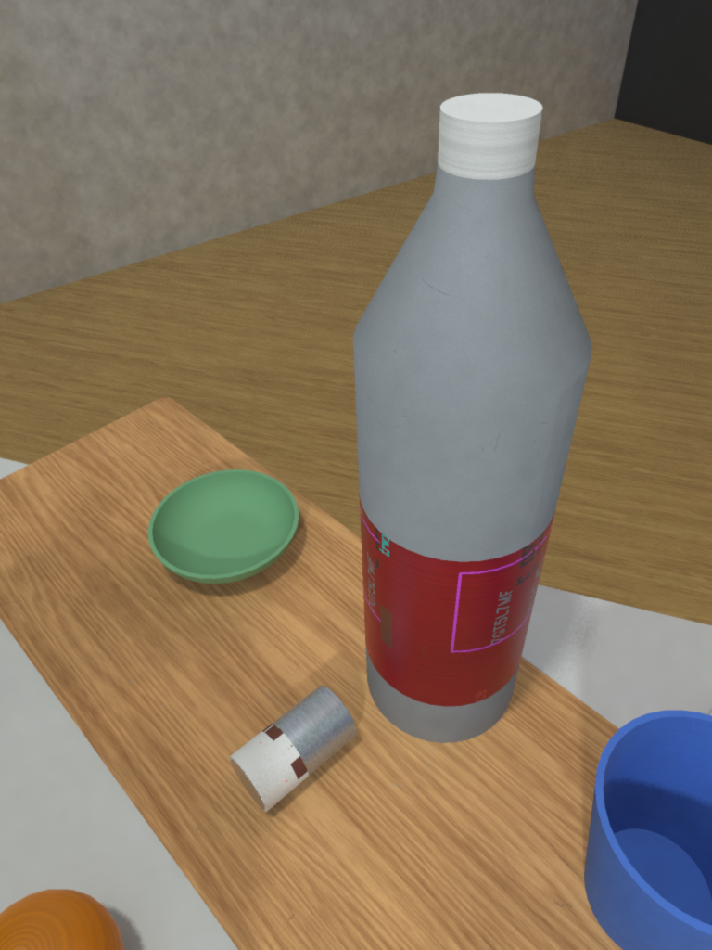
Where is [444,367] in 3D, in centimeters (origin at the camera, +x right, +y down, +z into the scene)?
(2.9, -3.5, 22.4)

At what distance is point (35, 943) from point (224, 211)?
2.675 m

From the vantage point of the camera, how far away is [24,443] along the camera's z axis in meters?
1.776

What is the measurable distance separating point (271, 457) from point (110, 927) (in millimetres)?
1436

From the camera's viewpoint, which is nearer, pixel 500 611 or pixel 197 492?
pixel 500 611

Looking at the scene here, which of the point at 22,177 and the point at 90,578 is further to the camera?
the point at 22,177

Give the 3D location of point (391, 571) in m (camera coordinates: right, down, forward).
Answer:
(0.016, 0.042, 0.300)

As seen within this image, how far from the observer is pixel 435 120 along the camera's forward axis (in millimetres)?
2970

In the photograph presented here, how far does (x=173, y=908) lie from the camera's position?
0.328 m

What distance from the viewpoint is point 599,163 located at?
3137 mm

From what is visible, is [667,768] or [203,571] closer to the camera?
[667,768]

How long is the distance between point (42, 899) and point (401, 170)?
3.133 metres

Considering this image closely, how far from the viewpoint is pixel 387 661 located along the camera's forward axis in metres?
0.353

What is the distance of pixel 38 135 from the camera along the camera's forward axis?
2.137 m

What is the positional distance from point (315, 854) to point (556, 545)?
1208mm

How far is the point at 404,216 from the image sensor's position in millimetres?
2769

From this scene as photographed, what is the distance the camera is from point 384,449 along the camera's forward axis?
257 mm
